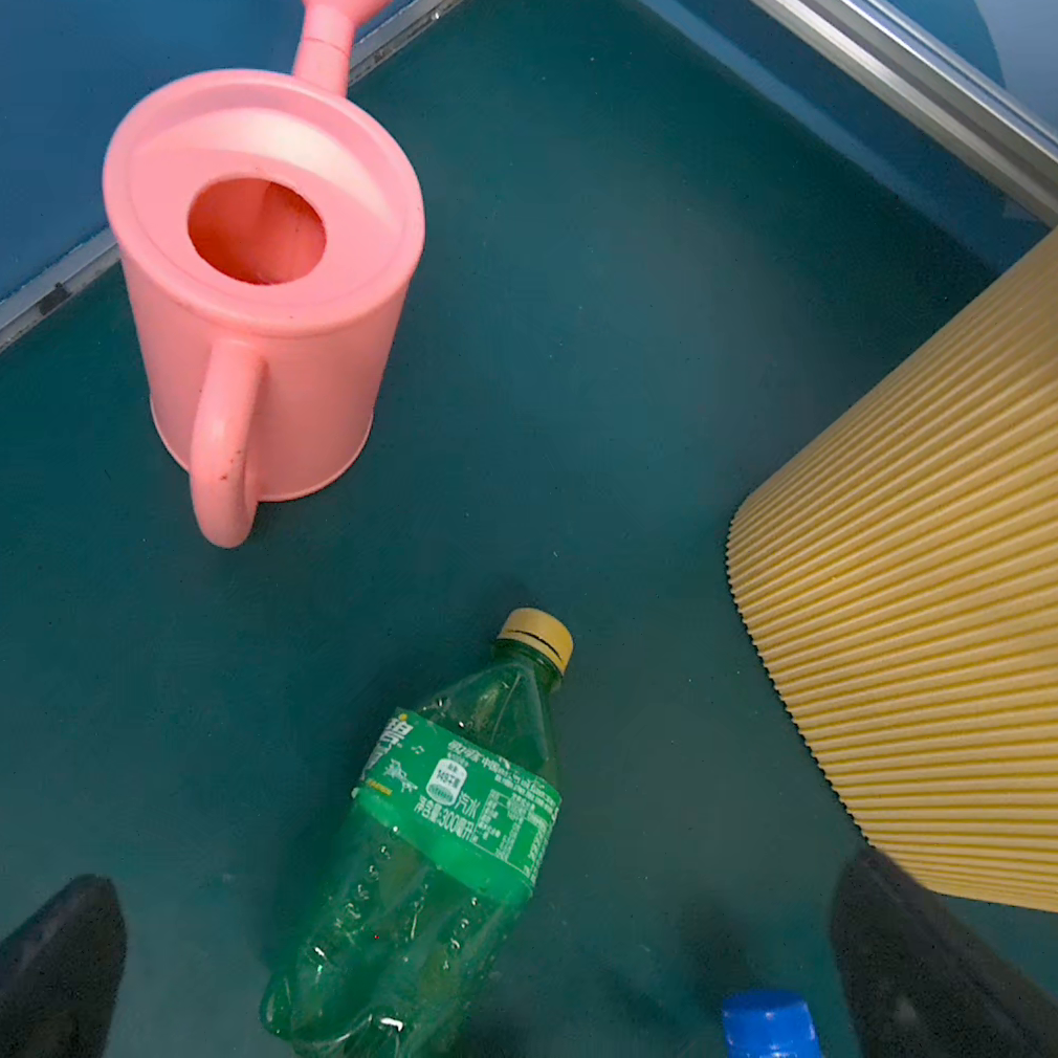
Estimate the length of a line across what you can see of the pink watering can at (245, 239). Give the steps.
True size ≈ 8.8 cm
Edges: (122, 256), (424, 216)
Size in the image = √((424 − 122)² + (256 − 216)²) = 305 px
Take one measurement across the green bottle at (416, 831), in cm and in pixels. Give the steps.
True size ≈ 6.3 cm
Edges: (353, 804), (533, 883)
Size in the image = √((533 − 353)² + (883 − 804)²) = 197 px
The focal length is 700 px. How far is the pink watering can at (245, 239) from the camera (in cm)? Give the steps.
Distance from the camera = focal length × true size ÷ size in the image = 700 × 8.8 ÷ 305 = 20.2 cm
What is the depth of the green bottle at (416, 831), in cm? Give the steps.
Distance from the camera = focal length × true size ÷ size in the image = 700 × 6.3 ÷ 197 = 22.4 cm
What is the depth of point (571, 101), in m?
0.44
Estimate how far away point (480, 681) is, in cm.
26.5
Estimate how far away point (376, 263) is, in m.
0.21
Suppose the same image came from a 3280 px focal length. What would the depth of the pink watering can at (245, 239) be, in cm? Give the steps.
Distance from the camera = focal length × true size ÷ size in the image = 3280 × 8.8 ÷ 305 = 94.6 cm
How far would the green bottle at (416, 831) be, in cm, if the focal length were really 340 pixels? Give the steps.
Distance from the camera = focal length × true size ÷ size in the image = 340 × 6.3 ÷ 197 = 10.9 cm
